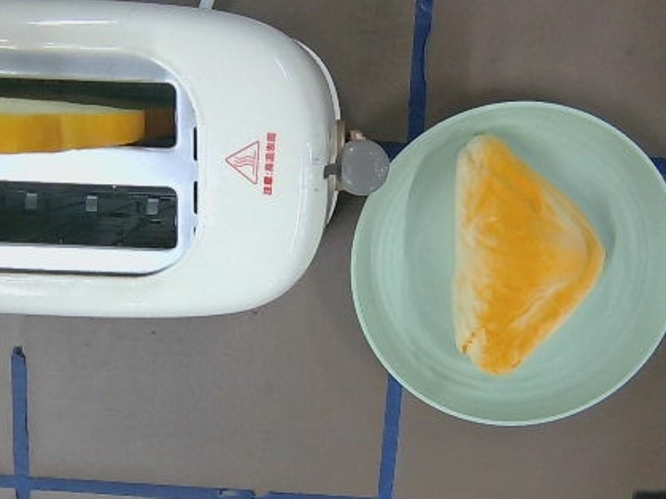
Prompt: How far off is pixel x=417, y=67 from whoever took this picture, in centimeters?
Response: Roughly 44.2cm from the viewpoint.

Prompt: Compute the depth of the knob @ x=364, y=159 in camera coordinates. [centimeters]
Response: That's 32.0cm.

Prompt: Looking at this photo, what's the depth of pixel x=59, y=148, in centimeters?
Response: I'd say 25.8cm.

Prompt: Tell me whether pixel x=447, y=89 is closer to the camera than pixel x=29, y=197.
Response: No

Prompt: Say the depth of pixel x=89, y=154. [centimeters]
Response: Pixel x=89, y=154 sits about 29.7cm away.

